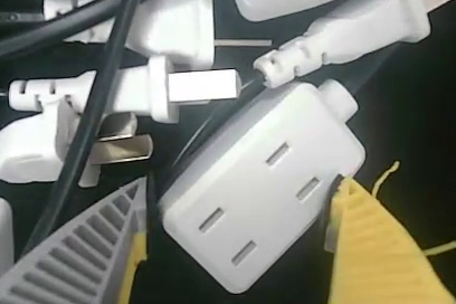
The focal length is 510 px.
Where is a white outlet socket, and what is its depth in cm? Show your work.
Position in the image: (258, 195)
Edges: (188, 253), (347, 94)
Size in pixels = √((347 - 188)² + (253 - 94)²) = 225 px
Physical size ≈ 5.3 cm
Distance = focal length · physical size / size in pixels = 510 · 5.3 / 225 = 12.0 cm
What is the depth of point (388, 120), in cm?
13.8
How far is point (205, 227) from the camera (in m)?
0.115
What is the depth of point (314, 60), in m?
0.115
